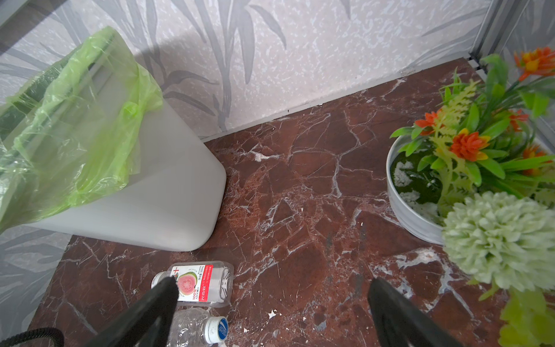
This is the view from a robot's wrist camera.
Quick one: the guava-label bottle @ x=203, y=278 relative to the gripper fingertips, in meters, axes x right, y down, z forward? -> (-0.111, 0.112, 0.234)
Estimate the position of the potted plant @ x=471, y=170 with respect to the gripper's fingertips: three numbers x, y, z in meters, camera axes x right, y down, z forward. -> (0.158, -0.054, 0.058)
